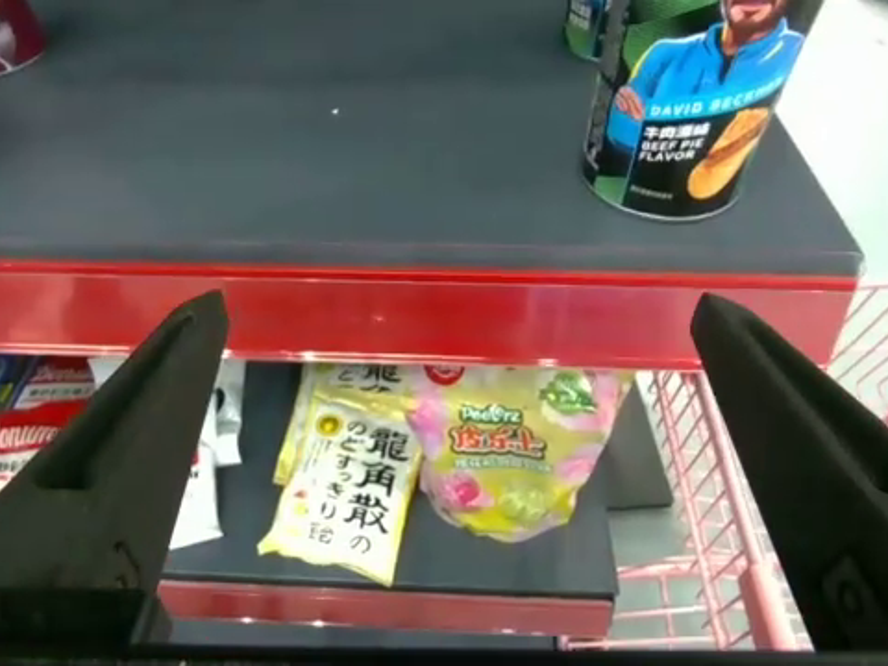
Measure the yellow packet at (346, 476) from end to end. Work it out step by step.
Physical size: about 15.6 cm
Opposite edges: (325, 564), (363, 410)
Size in pixels = sqrt((363 - 325)^2 + (564 - 410)^2) = 159 px
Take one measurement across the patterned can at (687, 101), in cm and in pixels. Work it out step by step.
Physical size: about 6.0 cm
Opposite edges: (596, 87), (771, 115)
Size in pixels = sqrt((771 - 596)^2 + (115 - 87)^2) = 177 px
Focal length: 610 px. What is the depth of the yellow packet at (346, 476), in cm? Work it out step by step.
Distance = focal length * physical size / size in pixels = 610 * 15.6 / 159 = 59.8 cm
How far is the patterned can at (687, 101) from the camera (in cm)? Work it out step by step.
Distance = focal length * physical size / size in pixels = 610 * 6.0 / 177 = 20.7 cm
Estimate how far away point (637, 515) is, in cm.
112.6
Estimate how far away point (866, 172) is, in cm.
183.3
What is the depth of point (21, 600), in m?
0.06
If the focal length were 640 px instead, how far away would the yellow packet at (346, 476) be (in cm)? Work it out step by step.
Distance = focal length * physical size / size in pixels = 640 * 15.6 / 159 = 62.8 cm
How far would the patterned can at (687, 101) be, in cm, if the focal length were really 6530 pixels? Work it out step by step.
Distance = focal length * physical size / size in pixels = 6530 * 6.0 / 177 = 221.4 cm
